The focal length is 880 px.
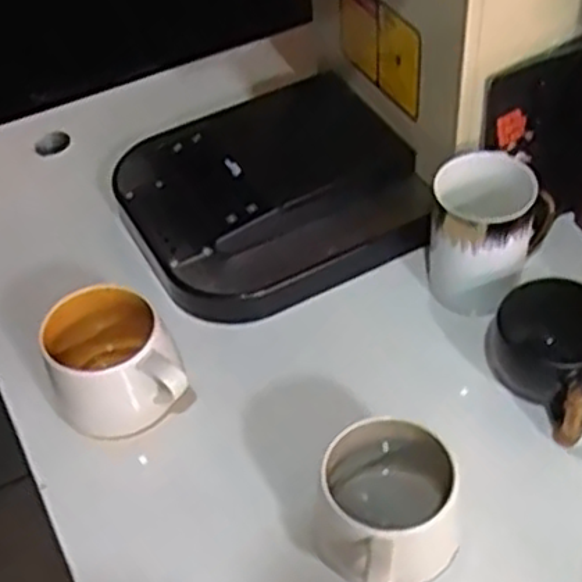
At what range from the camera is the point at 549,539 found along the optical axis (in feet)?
1.88

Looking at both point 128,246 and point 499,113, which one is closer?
point 499,113

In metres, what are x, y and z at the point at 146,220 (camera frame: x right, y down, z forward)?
(-0.118, -0.057, 0.731)

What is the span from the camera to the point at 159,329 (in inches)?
23.08

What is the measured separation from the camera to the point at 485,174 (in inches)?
25.37

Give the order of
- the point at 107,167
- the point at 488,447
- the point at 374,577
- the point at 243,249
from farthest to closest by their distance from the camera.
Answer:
the point at 107,167, the point at 243,249, the point at 488,447, the point at 374,577

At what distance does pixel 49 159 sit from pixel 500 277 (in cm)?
44.2

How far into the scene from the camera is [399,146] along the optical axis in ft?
2.31

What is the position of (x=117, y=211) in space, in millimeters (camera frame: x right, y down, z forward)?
(-148, -67, 765)

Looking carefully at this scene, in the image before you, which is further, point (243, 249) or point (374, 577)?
point (243, 249)

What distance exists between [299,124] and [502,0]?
19.0 cm

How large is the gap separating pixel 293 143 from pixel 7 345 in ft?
0.89

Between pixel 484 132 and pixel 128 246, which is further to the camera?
pixel 128 246

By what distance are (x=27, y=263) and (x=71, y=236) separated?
1.66 inches

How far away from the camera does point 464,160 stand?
2.093 feet

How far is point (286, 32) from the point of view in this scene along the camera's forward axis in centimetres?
91.9

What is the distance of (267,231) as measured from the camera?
694 mm

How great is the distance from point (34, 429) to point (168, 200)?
0.700 ft

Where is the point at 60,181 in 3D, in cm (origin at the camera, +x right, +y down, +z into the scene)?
(-20.7, -9.8, 81.3)

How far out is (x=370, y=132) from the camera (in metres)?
0.68

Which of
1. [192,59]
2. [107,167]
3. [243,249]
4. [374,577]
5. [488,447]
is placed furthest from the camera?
[192,59]

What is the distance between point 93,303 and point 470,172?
0.28m

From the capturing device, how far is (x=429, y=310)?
0.67 metres
